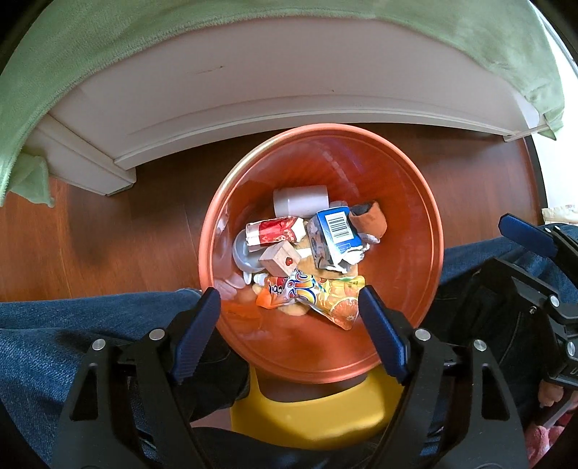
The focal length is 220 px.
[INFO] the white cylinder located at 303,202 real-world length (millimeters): 76
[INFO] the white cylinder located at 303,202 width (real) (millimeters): 43
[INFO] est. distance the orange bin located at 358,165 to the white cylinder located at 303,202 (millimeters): 95
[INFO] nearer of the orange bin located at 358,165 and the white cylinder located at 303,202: orange bin
